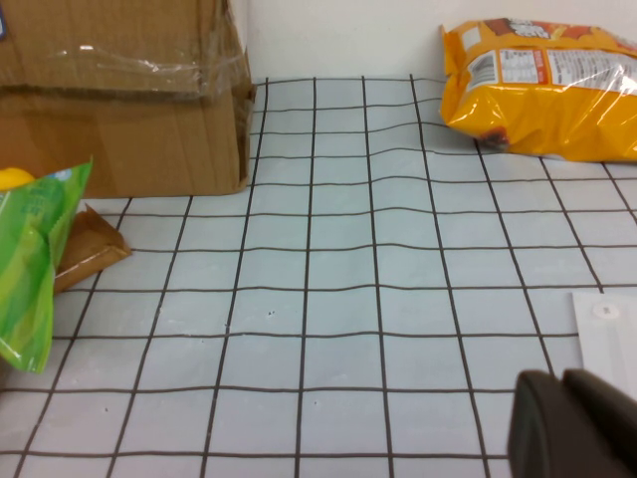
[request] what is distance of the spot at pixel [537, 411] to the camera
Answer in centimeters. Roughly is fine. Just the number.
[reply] 10
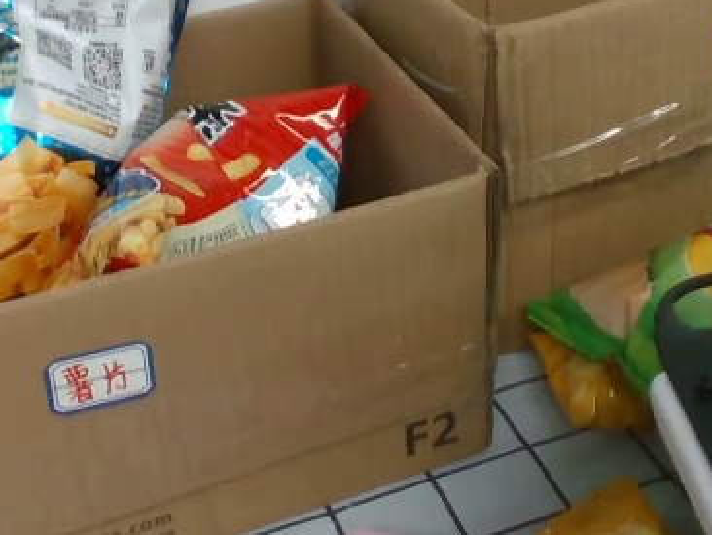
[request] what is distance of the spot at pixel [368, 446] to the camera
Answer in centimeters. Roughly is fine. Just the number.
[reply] 51
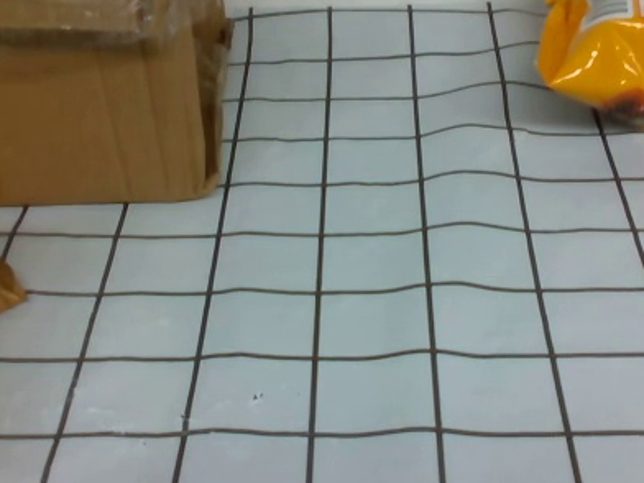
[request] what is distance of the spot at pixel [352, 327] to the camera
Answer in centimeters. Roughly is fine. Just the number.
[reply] 41
